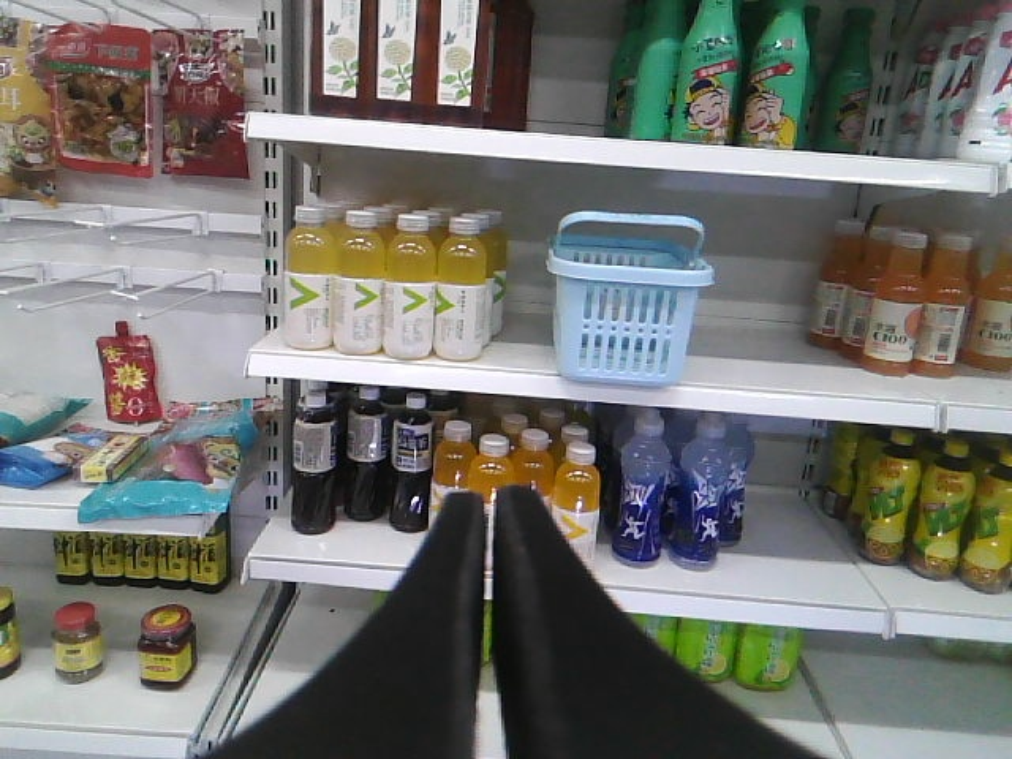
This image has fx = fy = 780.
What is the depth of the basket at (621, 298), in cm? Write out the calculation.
Actual size ≈ 16.1 cm
Edge pixels: (557, 296), (694, 302)
Apparent size = √((694 - 557)² + (302 - 296)²) = 137 px
Distance from the camera = focal length × actual size / apparent size = 780 × 16.1 / 137 = 91.7 cm
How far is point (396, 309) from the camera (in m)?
0.98
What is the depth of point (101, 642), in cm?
116.8
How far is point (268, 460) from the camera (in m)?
1.35
